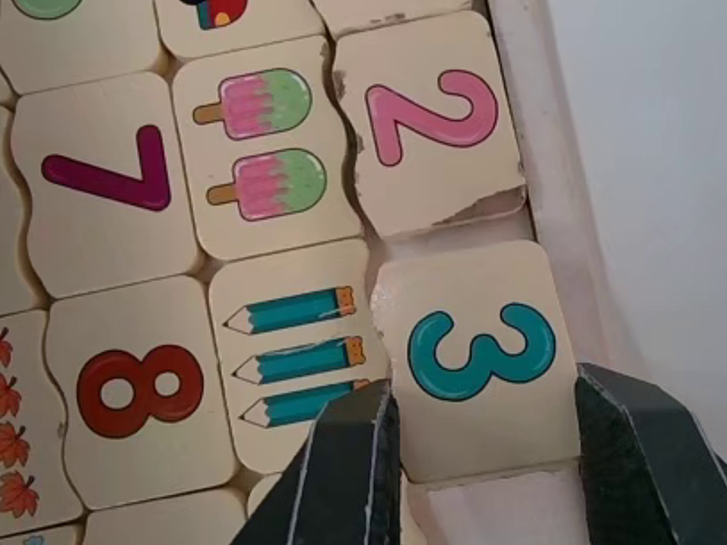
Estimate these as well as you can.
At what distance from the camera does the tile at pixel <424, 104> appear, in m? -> Roughly 0.12 metres
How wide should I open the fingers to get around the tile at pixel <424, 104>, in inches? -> Roughly 1 inch
